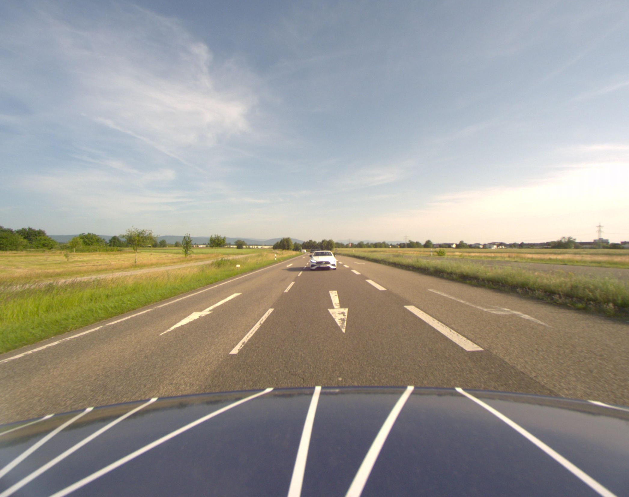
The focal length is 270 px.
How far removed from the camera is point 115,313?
297 inches

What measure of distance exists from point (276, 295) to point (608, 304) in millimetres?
8882

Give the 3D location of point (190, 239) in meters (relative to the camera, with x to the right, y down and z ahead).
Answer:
(-21.23, -1.54, 47.13)

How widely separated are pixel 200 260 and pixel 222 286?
33.5 metres

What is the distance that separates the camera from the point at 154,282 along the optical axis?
14.7 meters

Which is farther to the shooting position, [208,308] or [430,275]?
[430,275]

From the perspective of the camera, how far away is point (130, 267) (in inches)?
1187

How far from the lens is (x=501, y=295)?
8.46 metres

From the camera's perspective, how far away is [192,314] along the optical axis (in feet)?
25.1

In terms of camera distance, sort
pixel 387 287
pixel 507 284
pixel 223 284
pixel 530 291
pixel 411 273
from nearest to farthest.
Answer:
1. pixel 530 291
2. pixel 507 284
3. pixel 387 287
4. pixel 223 284
5. pixel 411 273

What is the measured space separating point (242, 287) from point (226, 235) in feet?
166

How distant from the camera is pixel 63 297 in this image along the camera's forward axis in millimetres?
8135

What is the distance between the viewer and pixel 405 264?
62.6 feet

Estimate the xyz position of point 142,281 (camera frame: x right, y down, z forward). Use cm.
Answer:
(-861, 165, 1380)

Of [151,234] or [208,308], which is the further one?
[151,234]

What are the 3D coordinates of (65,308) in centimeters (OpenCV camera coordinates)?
(-716, 173, 797)

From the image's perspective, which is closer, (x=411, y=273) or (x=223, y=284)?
(x=223, y=284)

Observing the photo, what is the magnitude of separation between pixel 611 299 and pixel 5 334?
12509 millimetres

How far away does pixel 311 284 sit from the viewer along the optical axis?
42.3 feet

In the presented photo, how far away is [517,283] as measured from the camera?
8.83m

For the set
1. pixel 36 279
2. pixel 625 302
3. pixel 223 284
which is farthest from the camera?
pixel 36 279

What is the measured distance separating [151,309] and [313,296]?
5149 mm

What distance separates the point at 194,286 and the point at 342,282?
668cm
